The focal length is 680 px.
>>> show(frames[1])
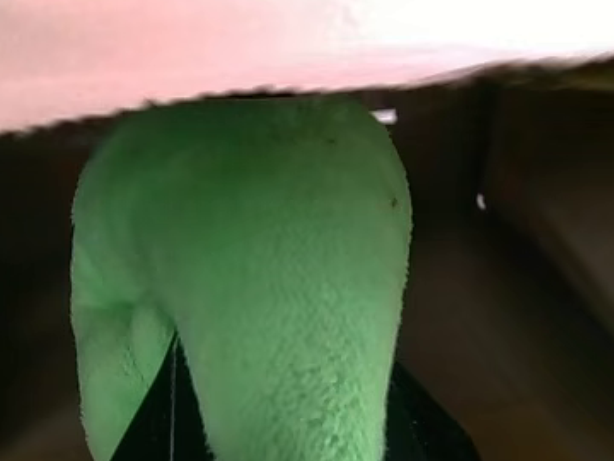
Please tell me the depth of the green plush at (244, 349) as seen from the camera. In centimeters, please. ~6.3 cm
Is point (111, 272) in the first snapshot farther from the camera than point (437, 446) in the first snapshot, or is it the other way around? Point (111, 272) in the first snapshot
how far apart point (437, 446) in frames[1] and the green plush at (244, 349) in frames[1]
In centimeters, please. ~2.0 cm
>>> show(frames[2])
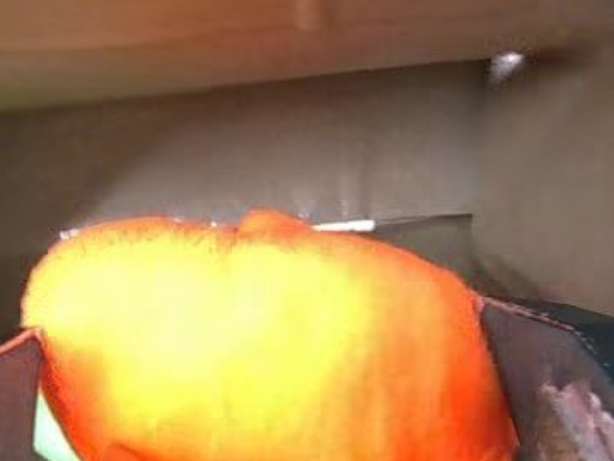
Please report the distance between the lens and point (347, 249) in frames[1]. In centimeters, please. ~6.7 cm
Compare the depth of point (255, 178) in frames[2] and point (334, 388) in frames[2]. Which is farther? Point (255, 178) in frames[2]
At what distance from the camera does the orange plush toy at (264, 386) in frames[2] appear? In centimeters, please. ~9.0 cm
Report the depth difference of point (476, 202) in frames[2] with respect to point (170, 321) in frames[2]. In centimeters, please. ~12.3 cm
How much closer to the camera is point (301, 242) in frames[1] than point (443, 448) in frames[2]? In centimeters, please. 2.5 cm
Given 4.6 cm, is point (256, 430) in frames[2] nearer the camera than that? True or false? False
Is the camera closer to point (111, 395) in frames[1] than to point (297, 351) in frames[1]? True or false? False
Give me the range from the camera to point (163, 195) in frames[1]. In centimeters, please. ~7.5 cm
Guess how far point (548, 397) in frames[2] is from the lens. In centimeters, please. ~8.5 cm
